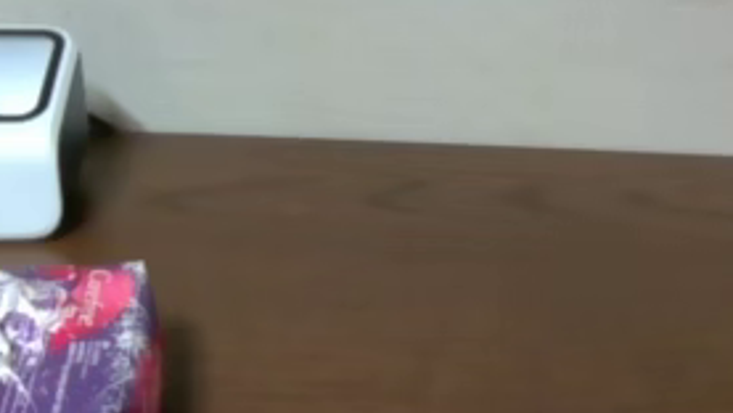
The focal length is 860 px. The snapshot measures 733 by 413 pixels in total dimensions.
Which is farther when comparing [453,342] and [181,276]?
[181,276]

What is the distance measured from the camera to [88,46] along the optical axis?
598 mm

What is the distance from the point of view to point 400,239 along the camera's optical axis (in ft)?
1.619

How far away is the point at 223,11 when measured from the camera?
1.920 feet

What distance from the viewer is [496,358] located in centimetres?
39.4

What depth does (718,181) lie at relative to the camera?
57.7cm

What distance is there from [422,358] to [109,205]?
23.2 cm

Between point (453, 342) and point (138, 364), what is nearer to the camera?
point (138, 364)

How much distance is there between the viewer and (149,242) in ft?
1.583

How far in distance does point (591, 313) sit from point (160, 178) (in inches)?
11.24

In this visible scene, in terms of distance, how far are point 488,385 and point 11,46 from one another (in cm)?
34.1

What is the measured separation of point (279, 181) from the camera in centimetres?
55.7

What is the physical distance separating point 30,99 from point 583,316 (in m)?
0.325

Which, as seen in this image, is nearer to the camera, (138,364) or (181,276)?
(138,364)

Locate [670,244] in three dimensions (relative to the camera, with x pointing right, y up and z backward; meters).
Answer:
(0.177, -0.023, -0.496)

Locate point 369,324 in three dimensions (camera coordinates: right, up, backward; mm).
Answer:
(2, -58, -416)

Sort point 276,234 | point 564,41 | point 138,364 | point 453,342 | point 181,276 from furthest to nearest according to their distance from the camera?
point 564,41, point 276,234, point 181,276, point 453,342, point 138,364

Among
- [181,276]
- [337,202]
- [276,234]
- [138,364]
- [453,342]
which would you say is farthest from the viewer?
[337,202]

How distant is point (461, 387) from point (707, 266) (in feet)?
0.607

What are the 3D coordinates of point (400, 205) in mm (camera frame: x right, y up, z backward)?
(22, 0, -531)

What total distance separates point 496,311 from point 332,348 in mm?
88

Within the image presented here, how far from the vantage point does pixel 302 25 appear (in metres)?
0.587

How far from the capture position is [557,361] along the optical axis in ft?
1.291
